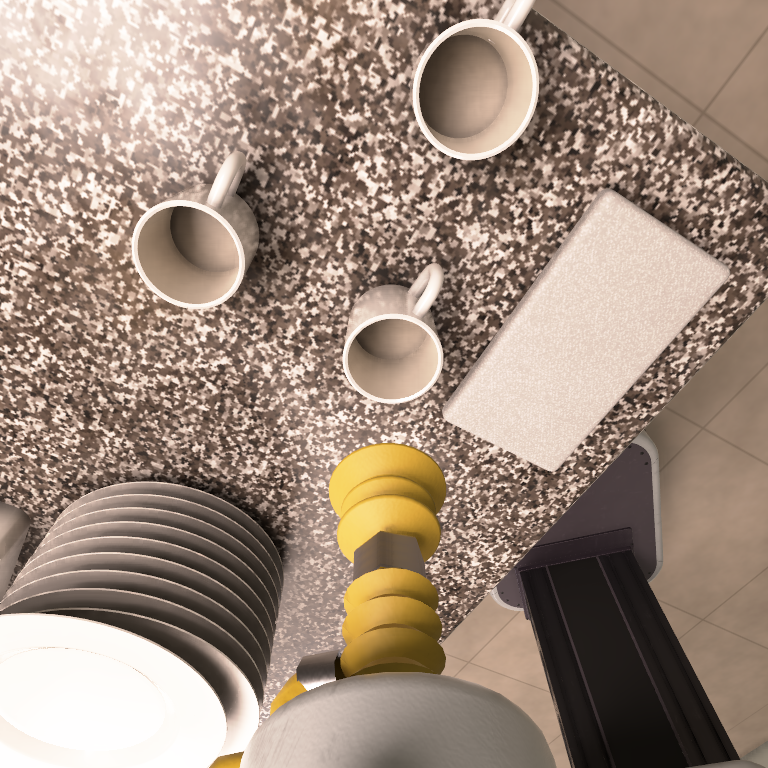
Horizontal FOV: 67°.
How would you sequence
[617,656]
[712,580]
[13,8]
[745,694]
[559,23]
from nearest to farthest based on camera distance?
[13,8], [559,23], [617,656], [712,580], [745,694]

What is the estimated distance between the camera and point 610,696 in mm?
1211

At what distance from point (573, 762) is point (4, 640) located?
1093mm

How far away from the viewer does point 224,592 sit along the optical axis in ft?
1.74

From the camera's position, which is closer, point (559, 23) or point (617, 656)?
point (559, 23)

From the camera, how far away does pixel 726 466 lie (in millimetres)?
1719

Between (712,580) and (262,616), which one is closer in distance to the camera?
(262,616)

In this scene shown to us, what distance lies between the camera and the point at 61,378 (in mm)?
547

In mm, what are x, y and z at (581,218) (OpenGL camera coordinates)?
(163, 137, -478)

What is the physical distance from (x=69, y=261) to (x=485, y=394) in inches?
15.15

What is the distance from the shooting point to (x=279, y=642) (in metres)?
0.74

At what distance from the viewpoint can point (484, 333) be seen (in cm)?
53.0

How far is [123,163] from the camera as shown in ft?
1.49

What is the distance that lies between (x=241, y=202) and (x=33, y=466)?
1.204 ft

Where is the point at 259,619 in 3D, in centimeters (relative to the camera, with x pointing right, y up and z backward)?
(-12.4, -23.5, -57.7)

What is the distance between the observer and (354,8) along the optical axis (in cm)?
40.6

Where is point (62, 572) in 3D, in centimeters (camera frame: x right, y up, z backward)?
(-28.6, -16.8, -51.5)

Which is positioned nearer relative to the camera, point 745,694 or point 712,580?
point 712,580

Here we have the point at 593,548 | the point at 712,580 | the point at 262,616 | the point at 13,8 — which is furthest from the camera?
the point at 712,580

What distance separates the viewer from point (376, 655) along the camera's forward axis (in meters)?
0.08

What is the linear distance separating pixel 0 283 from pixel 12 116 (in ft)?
0.46

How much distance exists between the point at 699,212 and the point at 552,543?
119.1 cm

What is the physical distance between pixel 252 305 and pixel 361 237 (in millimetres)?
115
